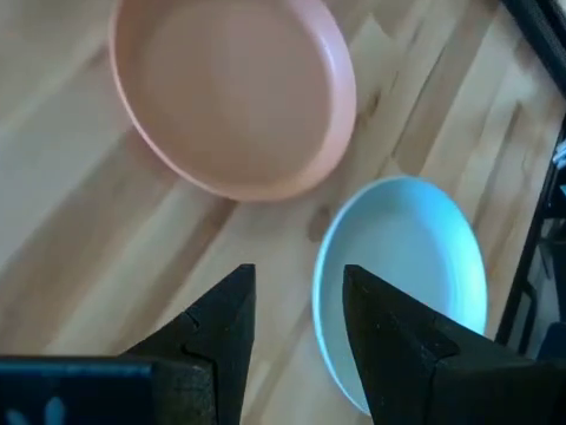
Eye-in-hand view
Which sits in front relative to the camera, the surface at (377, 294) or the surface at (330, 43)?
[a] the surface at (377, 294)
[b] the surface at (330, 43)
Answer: a
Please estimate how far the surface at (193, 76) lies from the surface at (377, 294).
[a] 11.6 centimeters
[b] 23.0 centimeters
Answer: b
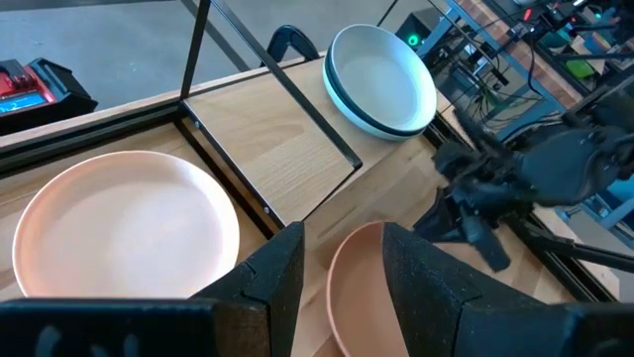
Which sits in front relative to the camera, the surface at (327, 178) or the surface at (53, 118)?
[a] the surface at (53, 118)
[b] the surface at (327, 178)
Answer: b
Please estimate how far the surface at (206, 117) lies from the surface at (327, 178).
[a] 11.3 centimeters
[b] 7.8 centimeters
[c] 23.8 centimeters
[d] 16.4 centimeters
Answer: d
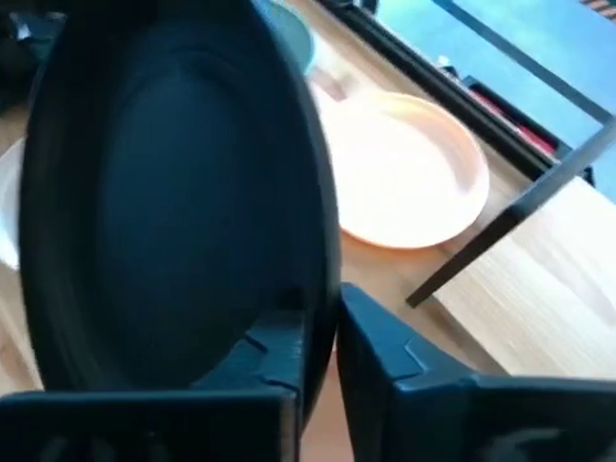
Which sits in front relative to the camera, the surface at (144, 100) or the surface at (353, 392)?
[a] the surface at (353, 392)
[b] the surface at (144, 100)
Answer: a
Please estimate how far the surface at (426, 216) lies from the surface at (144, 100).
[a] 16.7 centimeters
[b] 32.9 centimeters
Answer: b
